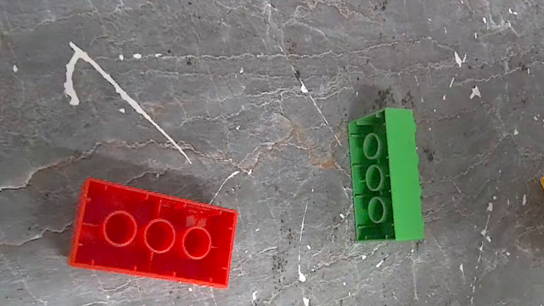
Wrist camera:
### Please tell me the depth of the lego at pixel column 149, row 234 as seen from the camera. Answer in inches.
7.6

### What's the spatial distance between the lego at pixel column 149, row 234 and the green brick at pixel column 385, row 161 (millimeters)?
128

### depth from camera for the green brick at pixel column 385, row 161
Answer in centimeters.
24.9

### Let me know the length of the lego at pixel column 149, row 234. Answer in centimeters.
6.4

